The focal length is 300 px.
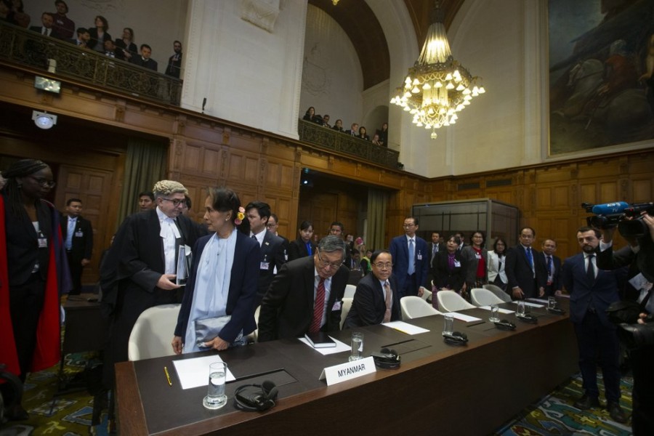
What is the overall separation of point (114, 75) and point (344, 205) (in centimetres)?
795

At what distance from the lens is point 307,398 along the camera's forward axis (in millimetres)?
1161

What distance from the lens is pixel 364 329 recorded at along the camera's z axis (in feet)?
6.95

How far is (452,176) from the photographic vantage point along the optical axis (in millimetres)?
11008

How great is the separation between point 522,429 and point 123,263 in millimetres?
3199

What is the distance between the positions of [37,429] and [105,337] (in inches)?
24.9

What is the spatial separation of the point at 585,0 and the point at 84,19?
13221mm

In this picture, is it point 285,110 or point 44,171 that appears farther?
point 285,110

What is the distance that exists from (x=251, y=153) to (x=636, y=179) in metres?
9.61

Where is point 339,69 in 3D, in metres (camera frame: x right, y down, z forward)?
(0.53, -6.14, 12.50)

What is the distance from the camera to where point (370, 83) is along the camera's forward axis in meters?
12.9

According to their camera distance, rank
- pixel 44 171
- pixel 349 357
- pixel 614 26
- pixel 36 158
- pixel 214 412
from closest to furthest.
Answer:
1. pixel 214 412
2. pixel 349 357
3. pixel 44 171
4. pixel 36 158
5. pixel 614 26

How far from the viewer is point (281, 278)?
198cm

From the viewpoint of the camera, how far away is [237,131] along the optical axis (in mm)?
7285

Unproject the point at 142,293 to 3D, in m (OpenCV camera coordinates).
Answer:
(-1.29, 0.53, 2.12)

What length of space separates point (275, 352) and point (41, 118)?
6379mm

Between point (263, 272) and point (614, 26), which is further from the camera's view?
point (614, 26)

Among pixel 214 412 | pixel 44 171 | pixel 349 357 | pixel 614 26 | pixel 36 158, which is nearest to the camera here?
pixel 214 412

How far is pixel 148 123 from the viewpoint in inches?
245

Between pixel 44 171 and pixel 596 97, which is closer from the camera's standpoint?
pixel 44 171

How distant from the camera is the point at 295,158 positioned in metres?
8.16

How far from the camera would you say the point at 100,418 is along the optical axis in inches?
85.6

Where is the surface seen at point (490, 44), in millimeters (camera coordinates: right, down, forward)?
(5737, -6068, 10594)
